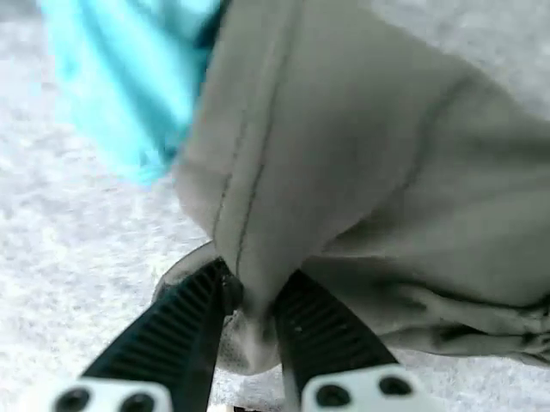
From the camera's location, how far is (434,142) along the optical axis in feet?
0.474

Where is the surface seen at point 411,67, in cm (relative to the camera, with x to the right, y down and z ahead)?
(4.8, -4.4, 12.9)

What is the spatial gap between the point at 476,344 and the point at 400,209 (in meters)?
0.096

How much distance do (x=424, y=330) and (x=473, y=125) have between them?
11.2 cm

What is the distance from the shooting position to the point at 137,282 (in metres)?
0.201

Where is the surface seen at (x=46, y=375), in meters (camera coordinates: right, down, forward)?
(-0.142, 0.114, 0.255)

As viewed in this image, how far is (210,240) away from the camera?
0.182 m

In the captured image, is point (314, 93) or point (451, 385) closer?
point (314, 93)

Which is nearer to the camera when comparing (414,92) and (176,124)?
(176,124)

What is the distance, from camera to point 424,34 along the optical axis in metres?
0.130

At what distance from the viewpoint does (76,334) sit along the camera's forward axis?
228 millimetres

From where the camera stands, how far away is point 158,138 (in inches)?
4.15

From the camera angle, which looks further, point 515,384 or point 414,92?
point 515,384

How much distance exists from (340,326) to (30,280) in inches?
6.83

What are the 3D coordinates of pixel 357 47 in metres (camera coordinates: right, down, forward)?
(0.030, -0.049, 0.125)

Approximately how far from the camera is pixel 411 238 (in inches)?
6.50

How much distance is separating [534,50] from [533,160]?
0.039 m

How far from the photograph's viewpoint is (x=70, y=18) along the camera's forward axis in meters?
0.094

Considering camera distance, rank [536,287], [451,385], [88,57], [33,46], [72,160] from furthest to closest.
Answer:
1. [451,385]
2. [536,287]
3. [72,160]
4. [33,46]
5. [88,57]

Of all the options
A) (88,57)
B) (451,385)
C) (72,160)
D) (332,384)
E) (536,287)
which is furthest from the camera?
(451,385)

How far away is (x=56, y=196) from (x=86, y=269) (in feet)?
0.148

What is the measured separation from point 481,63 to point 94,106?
12.6 cm

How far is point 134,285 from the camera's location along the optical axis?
0.664 feet
